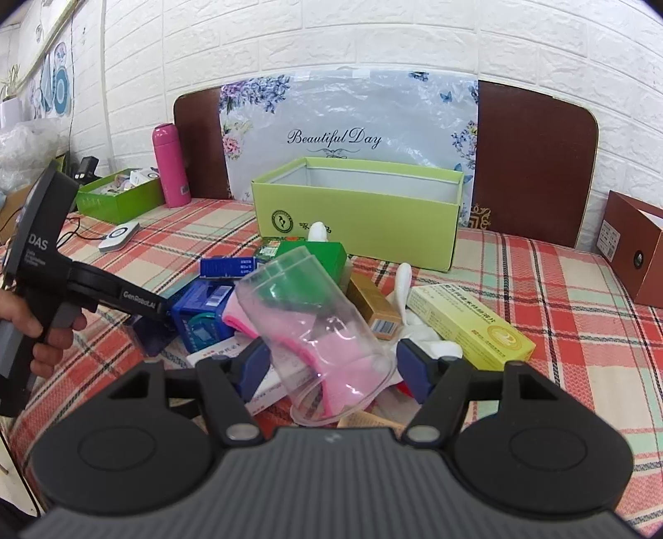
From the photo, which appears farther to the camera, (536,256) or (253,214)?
(253,214)

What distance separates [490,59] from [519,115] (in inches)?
3.99

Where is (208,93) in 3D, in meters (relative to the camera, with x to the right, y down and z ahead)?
(-0.262, -0.368, 0.539)

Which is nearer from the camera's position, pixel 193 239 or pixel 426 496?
pixel 426 496

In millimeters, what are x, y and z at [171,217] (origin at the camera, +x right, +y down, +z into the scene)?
(-325, -103, 560)

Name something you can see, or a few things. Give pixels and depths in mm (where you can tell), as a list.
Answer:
- yellow box (468, 328): 237 mm
- open lime-green box (356, 215): 365 mm
- pink cloth (331, 344)
- clear plastic cup (307, 298)
- brown box (638, 248)

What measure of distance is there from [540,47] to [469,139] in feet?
0.706

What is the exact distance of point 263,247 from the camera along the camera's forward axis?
1.288 feet

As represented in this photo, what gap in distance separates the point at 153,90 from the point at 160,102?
47 millimetres

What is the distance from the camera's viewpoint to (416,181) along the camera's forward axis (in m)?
0.461

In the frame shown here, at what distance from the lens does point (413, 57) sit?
39.6 cm

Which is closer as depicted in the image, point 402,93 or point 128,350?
point 128,350

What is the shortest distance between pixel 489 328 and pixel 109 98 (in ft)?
3.621

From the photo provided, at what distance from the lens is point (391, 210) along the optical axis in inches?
13.51

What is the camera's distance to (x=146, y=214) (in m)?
0.599

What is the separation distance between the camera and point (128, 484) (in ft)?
0.111

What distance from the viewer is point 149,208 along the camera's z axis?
0.621 meters

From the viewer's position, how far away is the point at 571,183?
36.8cm
